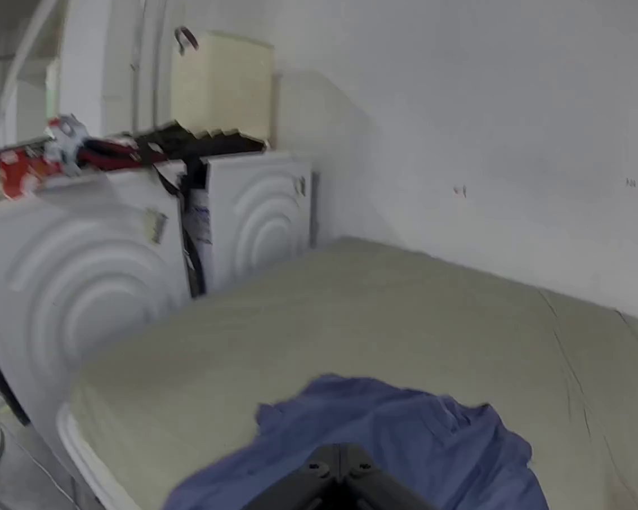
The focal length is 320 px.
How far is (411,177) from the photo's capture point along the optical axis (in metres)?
1.199

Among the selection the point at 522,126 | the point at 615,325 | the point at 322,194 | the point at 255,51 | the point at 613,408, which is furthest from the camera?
the point at 322,194

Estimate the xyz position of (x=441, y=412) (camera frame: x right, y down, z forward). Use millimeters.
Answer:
(164, 207, 370)

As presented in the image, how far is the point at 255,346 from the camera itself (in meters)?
0.541

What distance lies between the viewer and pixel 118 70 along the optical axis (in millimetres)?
1287

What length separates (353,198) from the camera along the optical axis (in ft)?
4.431

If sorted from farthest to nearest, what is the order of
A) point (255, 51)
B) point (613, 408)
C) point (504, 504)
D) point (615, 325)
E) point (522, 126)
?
point (255, 51) → point (522, 126) → point (615, 325) → point (613, 408) → point (504, 504)

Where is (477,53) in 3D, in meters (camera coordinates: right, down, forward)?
(0.546, -0.760, 0.934)

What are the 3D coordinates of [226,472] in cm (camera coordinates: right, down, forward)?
(-10.7, 23.3, 28.7)

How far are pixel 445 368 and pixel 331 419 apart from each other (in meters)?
0.250

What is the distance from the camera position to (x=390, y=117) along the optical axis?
1.174 meters

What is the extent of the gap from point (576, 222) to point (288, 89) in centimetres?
130.0

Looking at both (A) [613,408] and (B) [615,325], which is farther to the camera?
(B) [615,325]

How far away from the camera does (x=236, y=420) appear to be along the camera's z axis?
1.256 feet

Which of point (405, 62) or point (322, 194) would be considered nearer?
point (405, 62)

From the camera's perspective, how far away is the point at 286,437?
335 millimetres

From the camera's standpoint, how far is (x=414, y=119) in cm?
113.0

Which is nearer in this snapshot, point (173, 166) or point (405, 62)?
point (173, 166)

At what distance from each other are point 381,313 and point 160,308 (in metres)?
0.531

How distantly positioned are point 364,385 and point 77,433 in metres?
0.442

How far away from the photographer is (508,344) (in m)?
0.571

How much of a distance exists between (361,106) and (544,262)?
0.932 metres

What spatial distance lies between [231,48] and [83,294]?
3.233ft
